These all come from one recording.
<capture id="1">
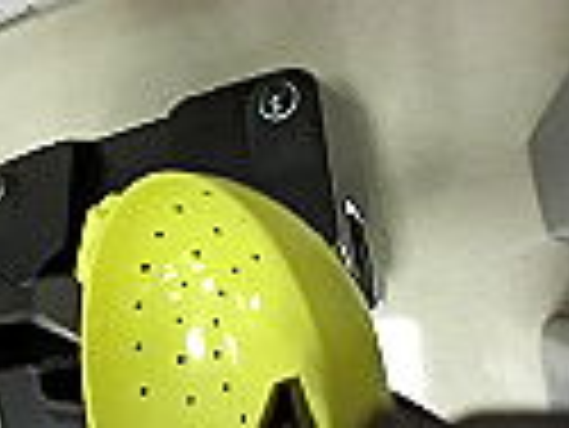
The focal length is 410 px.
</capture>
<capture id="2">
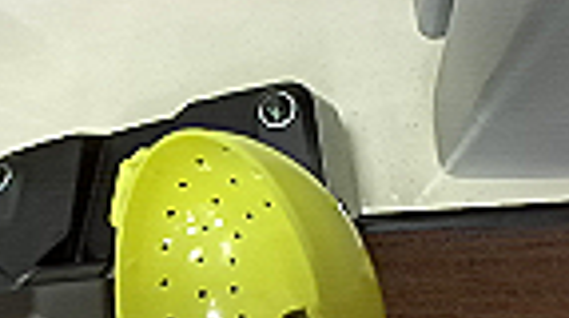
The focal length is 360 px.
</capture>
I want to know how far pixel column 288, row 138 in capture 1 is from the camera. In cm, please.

around 51.5 centimeters

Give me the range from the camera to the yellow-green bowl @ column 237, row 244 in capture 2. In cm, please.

around 20.6 centimeters

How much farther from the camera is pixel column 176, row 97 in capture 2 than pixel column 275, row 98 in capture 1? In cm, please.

41.2 centimeters

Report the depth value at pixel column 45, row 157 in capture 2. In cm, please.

around 63.4 centimeters

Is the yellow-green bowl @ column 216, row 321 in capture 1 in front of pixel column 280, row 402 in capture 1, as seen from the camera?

no

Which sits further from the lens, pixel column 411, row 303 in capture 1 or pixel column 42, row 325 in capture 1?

pixel column 411, row 303 in capture 1

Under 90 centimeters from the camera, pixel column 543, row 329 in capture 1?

yes

